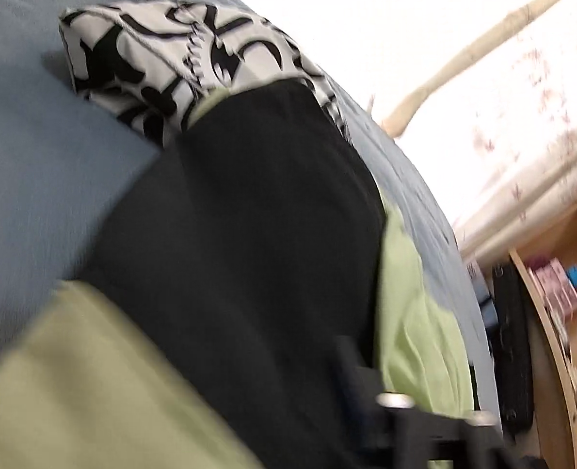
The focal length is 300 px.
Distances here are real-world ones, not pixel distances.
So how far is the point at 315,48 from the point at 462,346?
Approximately 106.6 cm.
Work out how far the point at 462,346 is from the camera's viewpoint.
Approximately 34.6 cm.
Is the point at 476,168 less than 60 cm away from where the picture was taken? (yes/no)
No.
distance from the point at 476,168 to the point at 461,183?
Approximately 10.5 cm.
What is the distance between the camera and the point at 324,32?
Approximately 92.3 cm.
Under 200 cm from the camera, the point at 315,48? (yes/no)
Yes.
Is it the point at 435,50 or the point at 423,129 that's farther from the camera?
The point at 423,129.
